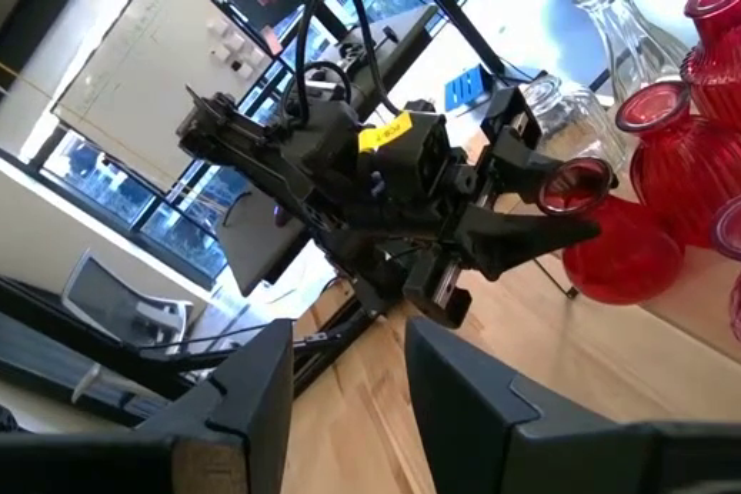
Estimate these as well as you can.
Question: Does the small yellow label lie to the right of the gripper in the frame?
A: No
B: Yes
Answer: B

Question: For the vase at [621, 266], the stationary target, which direction must the small yellow label be moved horizontally in the image?
A: right
B: left
Answer: A

Question: The vase remains still. In the picture, must the small yellow label travel down or up to get to it?
A: up
B: down
Answer: B

